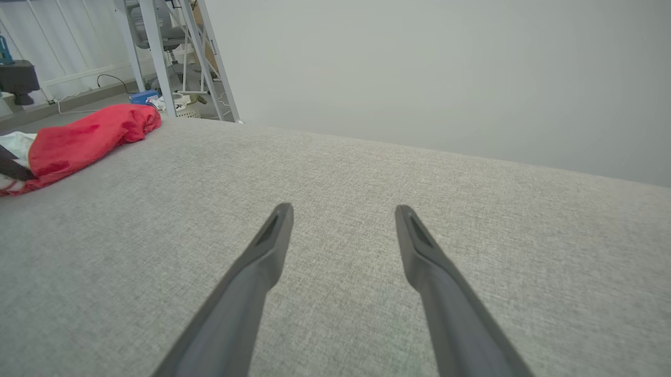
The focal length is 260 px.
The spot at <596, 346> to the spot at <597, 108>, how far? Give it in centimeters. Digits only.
38.0
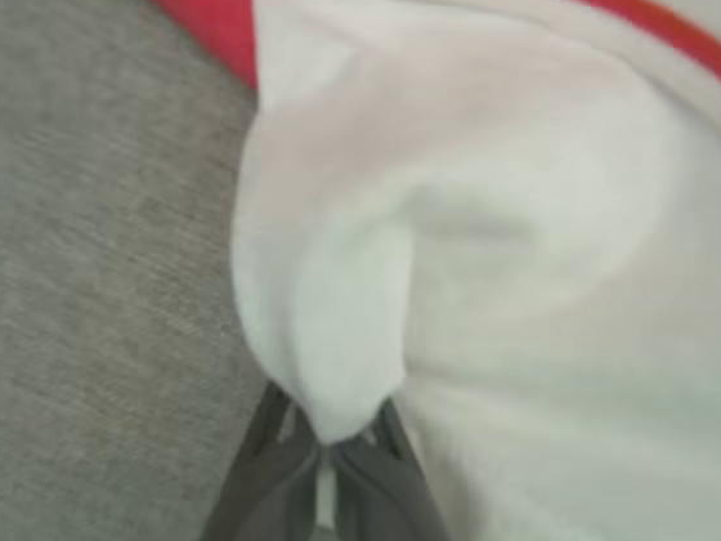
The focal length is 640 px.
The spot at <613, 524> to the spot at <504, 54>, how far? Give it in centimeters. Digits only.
7.6
